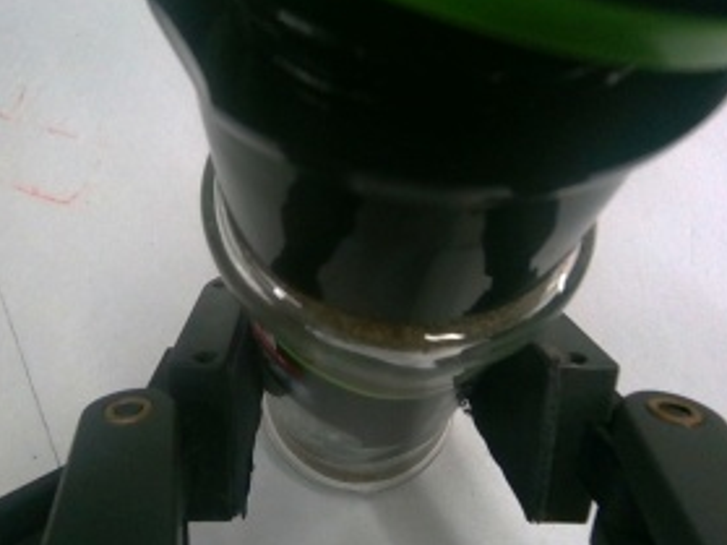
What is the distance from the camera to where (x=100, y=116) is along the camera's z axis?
6.55 inches

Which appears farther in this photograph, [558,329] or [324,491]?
[324,491]

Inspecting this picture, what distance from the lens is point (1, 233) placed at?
0.143 m

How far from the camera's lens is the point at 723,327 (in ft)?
0.475

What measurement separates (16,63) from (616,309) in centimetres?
19.3

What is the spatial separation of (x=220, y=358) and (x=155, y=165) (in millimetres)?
106

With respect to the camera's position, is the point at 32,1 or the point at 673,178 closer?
the point at 673,178

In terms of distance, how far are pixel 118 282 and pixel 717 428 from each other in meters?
0.126

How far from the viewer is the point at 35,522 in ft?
0.186

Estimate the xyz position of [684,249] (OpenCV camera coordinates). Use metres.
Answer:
(0.083, -0.006, 0.156)

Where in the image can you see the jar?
(376,298)

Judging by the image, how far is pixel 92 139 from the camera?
16.1 centimetres

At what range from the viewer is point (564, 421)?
74 millimetres

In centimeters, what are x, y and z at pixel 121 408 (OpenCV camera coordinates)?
(-2.8, 1.6, 6.3)

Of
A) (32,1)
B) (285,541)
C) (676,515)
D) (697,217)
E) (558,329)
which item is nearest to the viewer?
(676,515)

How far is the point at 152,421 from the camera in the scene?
0.060 meters

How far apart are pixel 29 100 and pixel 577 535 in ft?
0.619

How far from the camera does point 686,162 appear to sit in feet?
0.560
